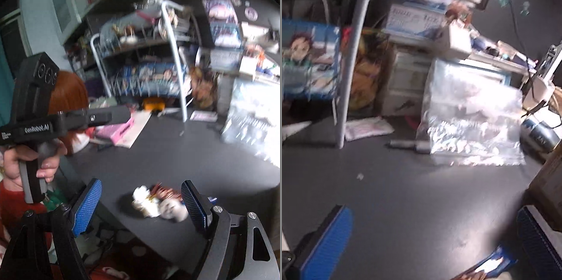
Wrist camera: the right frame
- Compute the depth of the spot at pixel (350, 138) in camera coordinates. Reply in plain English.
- 36.1 centimeters or so.
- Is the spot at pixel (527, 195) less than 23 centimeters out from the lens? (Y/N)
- N
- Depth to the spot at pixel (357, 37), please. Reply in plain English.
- That's 25.3 centimeters.
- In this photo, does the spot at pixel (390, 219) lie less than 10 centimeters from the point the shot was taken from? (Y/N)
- N
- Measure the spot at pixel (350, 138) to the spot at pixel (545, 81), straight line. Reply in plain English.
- About 49.7 centimeters.
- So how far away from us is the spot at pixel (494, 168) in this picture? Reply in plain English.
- Looks like 41.0 centimeters.
